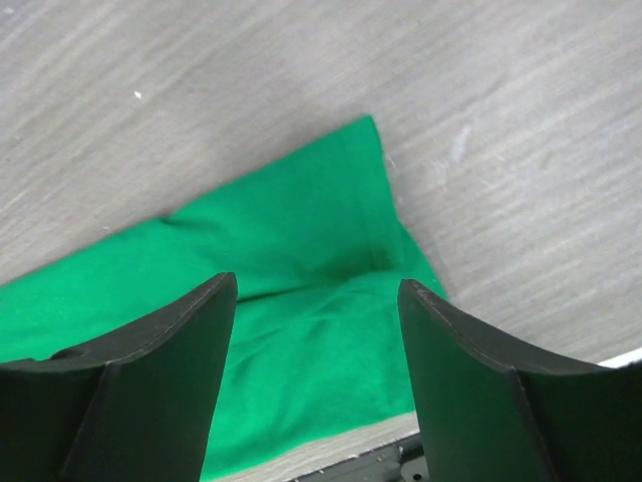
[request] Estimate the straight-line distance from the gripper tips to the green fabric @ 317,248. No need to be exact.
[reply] 4 in
